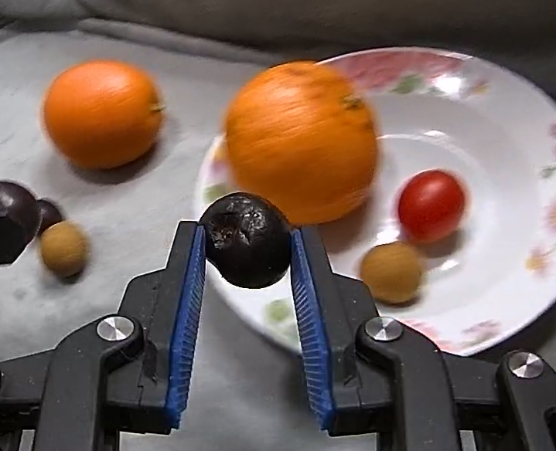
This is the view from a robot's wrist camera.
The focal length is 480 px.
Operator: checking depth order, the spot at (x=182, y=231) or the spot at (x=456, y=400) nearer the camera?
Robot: spot at (x=456, y=400)
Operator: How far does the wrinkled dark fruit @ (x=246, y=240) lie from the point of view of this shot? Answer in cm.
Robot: 11.9
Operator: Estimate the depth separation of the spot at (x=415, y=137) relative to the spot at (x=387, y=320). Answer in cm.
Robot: 15.5
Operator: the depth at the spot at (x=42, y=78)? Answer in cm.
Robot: 35.4
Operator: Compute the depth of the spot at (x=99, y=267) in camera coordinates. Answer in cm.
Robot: 23.1
